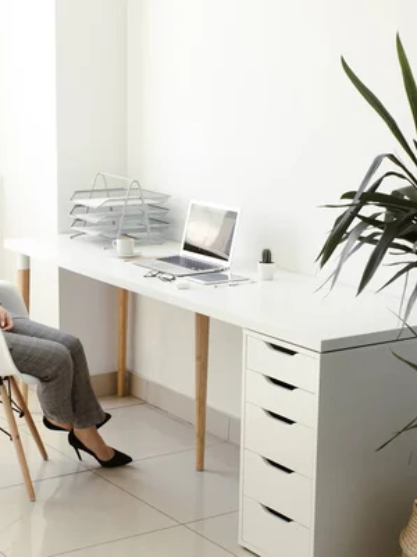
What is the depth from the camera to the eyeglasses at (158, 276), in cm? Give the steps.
Opposite edges: (146, 273), (175, 279)
Physical size across the view ≈ 10.2 cm
Apparent size = √((175 - 146)² + (279 - 273)²) = 30 px
Focal length ≈ 1170 px
Depth = focal length · physical size / apparent size = 1170 · 10.2 / 30 = 397.8 cm
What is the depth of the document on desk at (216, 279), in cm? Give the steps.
Opposite edges: (185, 279), (249, 278)
Physical size across the view ≈ 21.1 cm
Apparent size = √((249 - 185)² + (279 - 278)²) = 64 px
Depth = focal length · physical size / apparent size = 1170 · 21.1 / 64 = 385.7 cm
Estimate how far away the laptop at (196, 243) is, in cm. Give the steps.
Opposite edges: (135, 262), (230, 262)
Physical size across the view ≈ 33.6 cm
Apparent size = 230 - 135 = 95 px
Depth = focal length · physical size / apparent size = 1170 · 33.6 / 95 = 413.8 cm
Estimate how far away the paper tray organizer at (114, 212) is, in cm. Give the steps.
Opposite edges: (70, 201), (171, 218)
Physical size across the view ≈ 39.9 cm
Apparent size = √((171 - 70)² + (218 - 201)²) = 102 px
Depth = focal length · physical size / apparent size = 1170 · 39.9 / 102 = 457.7 cm
